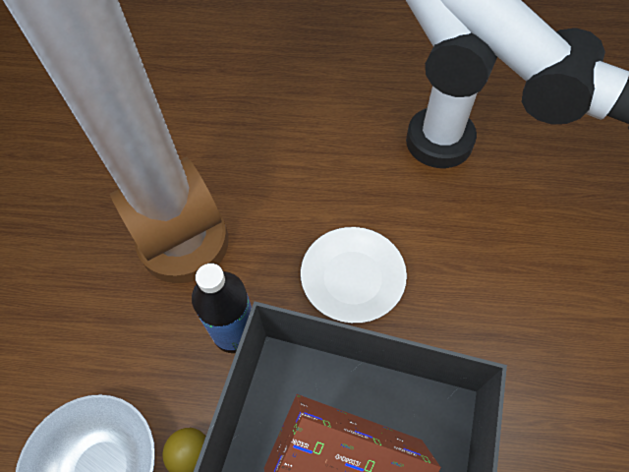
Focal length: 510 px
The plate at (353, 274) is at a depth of 0.763 m.
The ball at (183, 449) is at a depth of 0.599 m.
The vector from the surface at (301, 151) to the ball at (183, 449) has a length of 0.504 m.
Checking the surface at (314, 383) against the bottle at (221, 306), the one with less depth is the bottle at (221, 306).
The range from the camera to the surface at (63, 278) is 0.775 m.
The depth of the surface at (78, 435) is 0.654 m.
